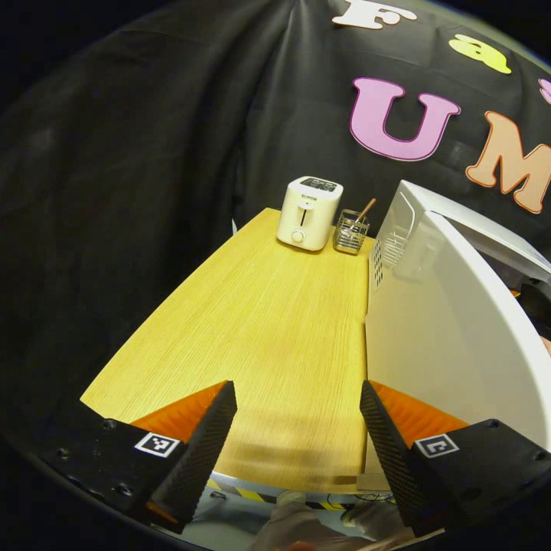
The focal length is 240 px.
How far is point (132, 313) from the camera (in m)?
0.53
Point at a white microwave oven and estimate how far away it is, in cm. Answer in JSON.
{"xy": [454, 337], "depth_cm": 16.7}
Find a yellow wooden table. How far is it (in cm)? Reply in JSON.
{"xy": [270, 329], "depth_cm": 36.4}
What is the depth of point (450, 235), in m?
0.22
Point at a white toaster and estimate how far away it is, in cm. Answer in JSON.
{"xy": [310, 213], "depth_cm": 52.6}
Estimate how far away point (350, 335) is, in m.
0.39
